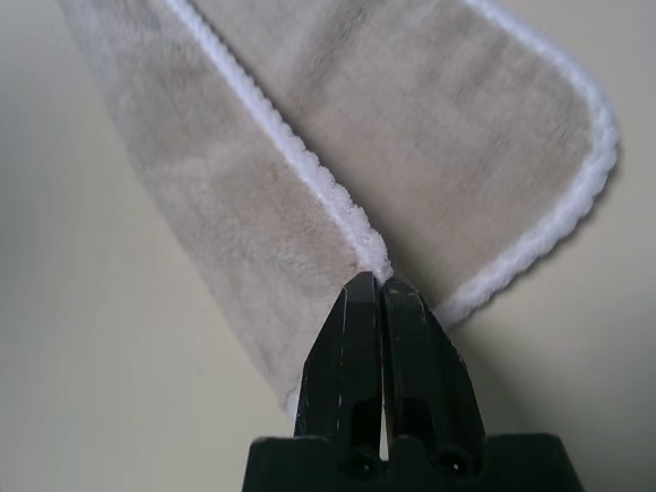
Question: Need to know the nearer one: the point at (x=210, y=19) or the point at (x=83, y=360).
Answer: The point at (x=83, y=360)

Question: Estimate the true distance between the point at (x=321, y=458) and the point at (x=78, y=163). Answer in cm.
Answer: 22.5cm

Question: When you look at this photo, can you tell me which of the two, the point at (x=321, y=458) or the point at (x=141, y=257), is positioned farther away from the camera that took it?
Answer: The point at (x=141, y=257)

Question: Find the distance between the point at (x=337, y=457) and the camera. Answer in cm.
Answer: 6.5cm

Question: How far is the point at (x=551, y=257) from me, looking through this camera in cm?
Answer: 16.5cm

